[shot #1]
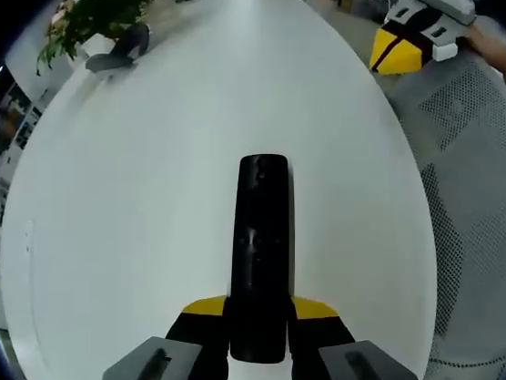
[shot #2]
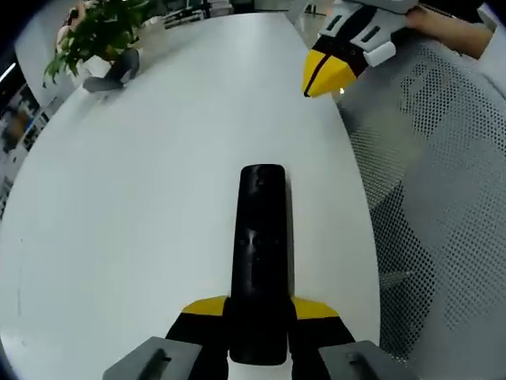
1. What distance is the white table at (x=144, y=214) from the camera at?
Approximately 16.6 cm.
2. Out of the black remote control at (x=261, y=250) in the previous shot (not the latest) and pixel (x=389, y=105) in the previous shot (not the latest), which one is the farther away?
The more distant is pixel (x=389, y=105) in the previous shot (not the latest).
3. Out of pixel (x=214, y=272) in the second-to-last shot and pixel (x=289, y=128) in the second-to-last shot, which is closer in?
Pretty sure it's pixel (x=214, y=272) in the second-to-last shot.
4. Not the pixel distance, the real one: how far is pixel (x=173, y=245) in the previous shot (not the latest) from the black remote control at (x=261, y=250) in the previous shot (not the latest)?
approx 7.7 cm
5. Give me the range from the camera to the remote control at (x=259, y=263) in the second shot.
11.0 cm.
